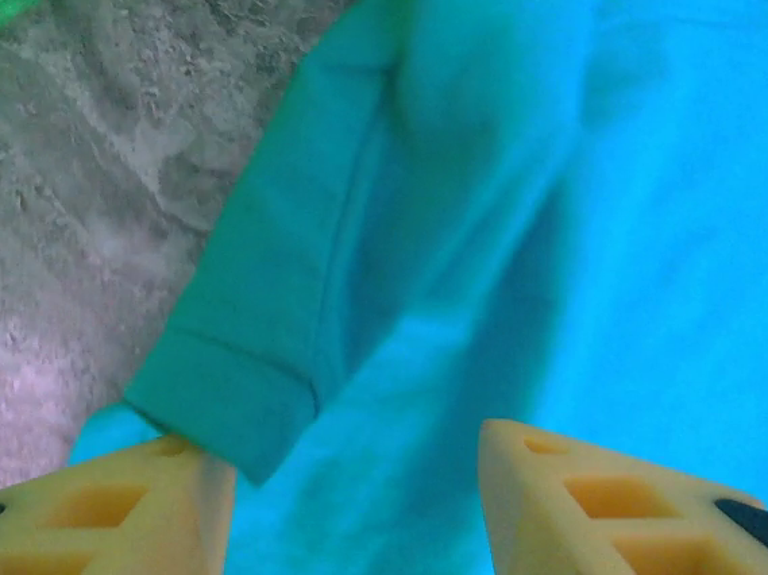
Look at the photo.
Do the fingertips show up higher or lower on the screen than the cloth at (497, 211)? lower
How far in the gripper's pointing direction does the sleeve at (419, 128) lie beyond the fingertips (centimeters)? approximately 5.3cm
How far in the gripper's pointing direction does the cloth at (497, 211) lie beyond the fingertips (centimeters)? approximately 4.8cm
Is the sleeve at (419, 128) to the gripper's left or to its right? right
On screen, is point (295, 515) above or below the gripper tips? below
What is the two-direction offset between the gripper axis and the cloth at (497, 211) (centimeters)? 3.3cm to the right, 2.7cm up
